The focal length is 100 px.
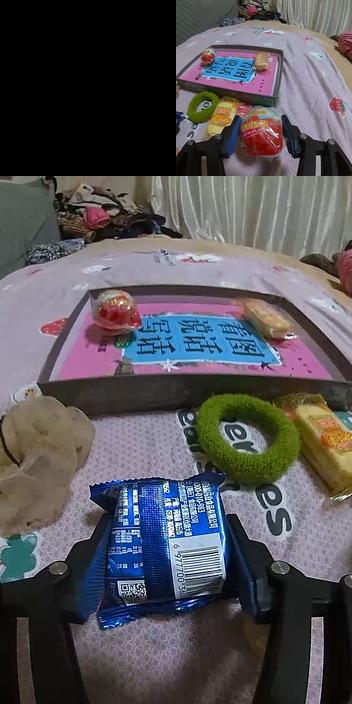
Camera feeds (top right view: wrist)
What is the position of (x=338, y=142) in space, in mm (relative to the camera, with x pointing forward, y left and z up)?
(129, -146, -104)

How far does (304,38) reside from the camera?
606 mm

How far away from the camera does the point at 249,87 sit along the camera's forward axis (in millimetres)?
230

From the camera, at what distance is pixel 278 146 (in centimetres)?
7.6

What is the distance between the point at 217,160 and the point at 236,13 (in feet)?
5.792

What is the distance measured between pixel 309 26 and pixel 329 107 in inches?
97.05

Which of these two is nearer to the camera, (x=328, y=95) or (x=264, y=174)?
(x=264, y=174)

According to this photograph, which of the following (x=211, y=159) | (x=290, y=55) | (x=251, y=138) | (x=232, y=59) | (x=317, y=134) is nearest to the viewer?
(x=211, y=159)

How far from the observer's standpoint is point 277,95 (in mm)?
180

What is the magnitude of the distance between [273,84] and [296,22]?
7.655 feet

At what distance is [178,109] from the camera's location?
0.165 meters

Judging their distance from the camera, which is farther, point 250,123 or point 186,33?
point 186,33

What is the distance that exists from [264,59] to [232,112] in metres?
0.183

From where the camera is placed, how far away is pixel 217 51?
37.0cm

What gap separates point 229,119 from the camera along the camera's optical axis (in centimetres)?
14.3

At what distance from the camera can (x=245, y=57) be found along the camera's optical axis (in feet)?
1.109

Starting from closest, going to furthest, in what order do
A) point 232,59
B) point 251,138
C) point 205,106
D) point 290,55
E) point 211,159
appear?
point 211,159 → point 251,138 → point 205,106 → point 232,59 → point 290,55

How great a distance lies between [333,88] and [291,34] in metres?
0.555

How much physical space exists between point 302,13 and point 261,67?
238.2 cm

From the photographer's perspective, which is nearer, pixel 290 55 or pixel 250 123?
pixel 250 123

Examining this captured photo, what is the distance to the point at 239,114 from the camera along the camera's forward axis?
0.182 meters

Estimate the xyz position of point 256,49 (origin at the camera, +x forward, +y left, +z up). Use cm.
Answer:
(35.2, 2.8, 14.4)

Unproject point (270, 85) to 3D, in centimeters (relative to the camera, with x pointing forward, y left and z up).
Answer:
(24.0, -1.5, 0.7)
